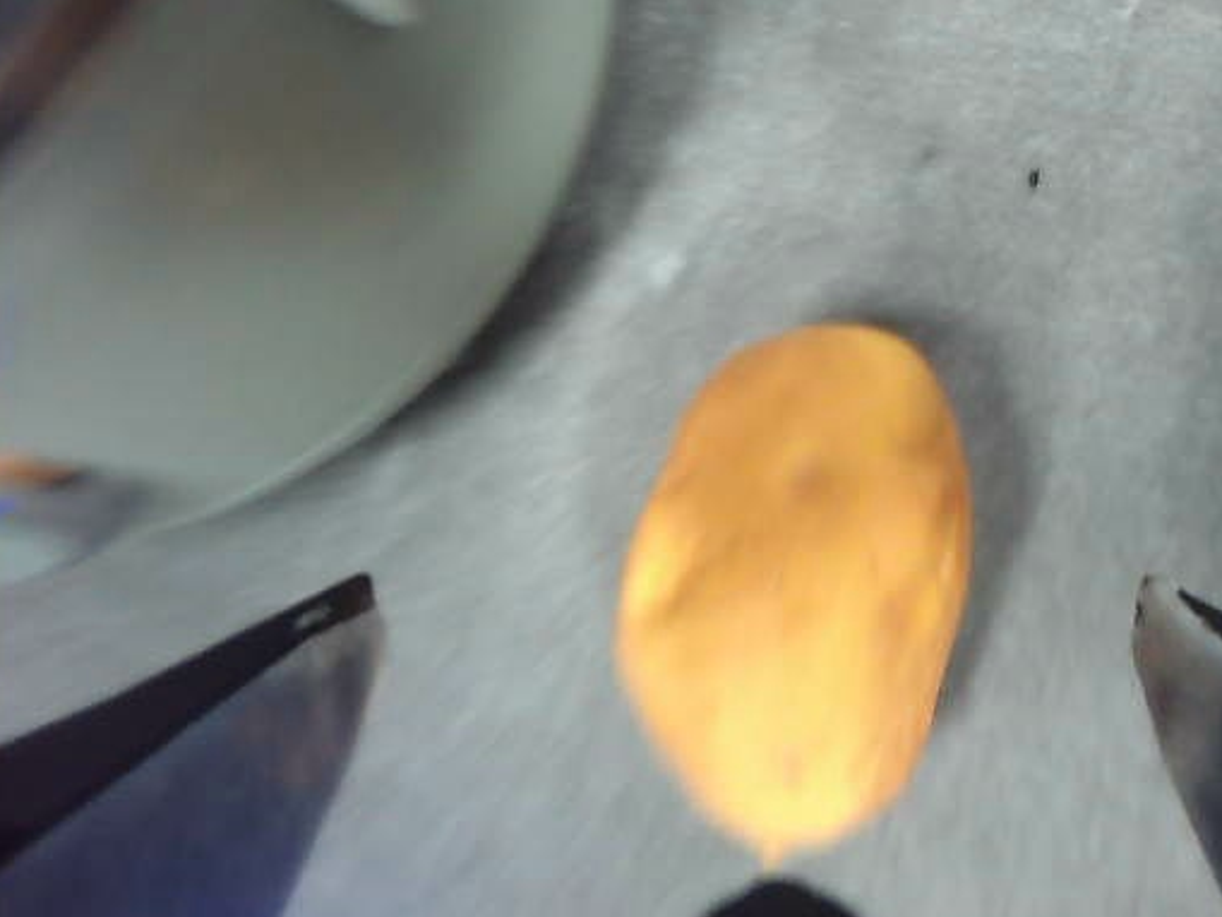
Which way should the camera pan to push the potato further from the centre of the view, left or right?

left

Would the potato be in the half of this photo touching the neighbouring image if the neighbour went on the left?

no

